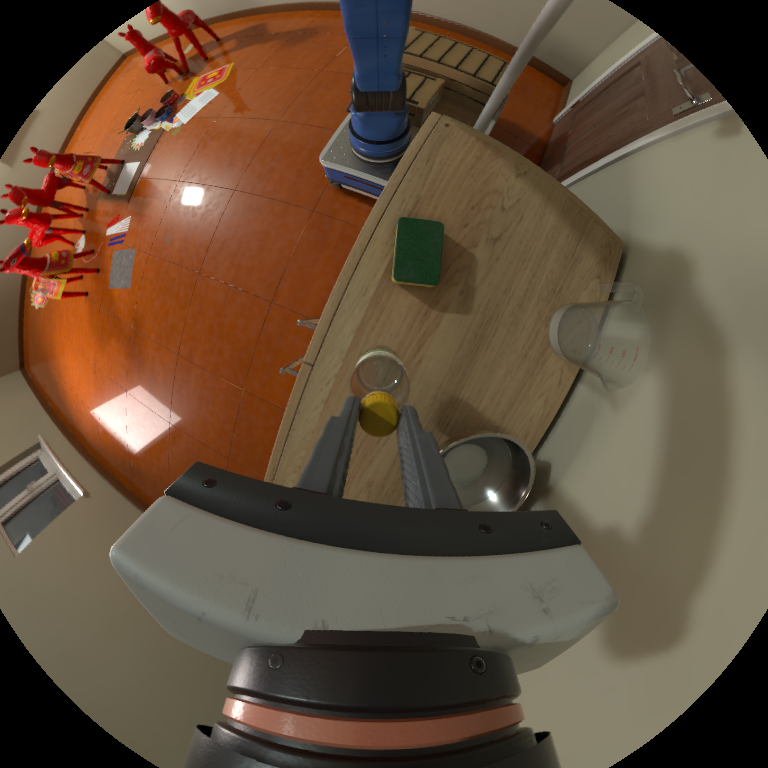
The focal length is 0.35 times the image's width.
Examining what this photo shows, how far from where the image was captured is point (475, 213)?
0.34m

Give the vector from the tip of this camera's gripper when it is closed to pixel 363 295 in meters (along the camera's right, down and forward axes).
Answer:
(-0.026, -0.154, 0.171)

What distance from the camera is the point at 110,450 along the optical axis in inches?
55.05

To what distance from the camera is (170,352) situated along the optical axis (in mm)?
1190

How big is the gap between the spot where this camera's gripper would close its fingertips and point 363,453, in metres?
0.26

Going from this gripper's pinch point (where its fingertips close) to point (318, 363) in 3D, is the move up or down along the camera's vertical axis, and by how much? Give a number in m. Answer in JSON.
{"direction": "up", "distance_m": 0.056}

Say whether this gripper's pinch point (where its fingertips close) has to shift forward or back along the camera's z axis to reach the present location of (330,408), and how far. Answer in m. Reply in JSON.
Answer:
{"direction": "forward", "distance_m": 0.219}

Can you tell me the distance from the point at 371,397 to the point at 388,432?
0.03m

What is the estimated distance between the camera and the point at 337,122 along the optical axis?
2.870 feet

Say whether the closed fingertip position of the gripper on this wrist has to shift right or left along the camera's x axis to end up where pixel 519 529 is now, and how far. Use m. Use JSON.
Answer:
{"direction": "right", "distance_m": 0.046}

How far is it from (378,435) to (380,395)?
1.19 inches

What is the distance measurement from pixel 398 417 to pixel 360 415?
0.091 ft

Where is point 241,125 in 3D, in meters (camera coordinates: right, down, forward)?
(-0.794, -1.441, 0.836)

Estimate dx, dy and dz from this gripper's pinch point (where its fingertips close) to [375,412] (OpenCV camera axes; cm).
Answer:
(-0.2, -0.4, -1.3)

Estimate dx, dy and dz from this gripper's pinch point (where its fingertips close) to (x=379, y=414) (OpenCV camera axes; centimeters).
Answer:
(0.1, -0.2, -1.2)

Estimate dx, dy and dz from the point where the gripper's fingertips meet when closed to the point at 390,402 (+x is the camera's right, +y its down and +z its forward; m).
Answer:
(0.009, -0.011, -0.013)

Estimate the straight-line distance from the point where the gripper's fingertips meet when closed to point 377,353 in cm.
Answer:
11.0

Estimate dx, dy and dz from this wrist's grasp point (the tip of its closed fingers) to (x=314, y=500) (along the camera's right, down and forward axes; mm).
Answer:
(-16, 9, -137)

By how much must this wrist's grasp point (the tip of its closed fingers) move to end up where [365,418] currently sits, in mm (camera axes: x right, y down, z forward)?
(-10, 1, -11)

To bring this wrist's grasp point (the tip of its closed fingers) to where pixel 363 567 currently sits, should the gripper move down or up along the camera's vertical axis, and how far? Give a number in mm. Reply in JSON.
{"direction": "down", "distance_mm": 16}
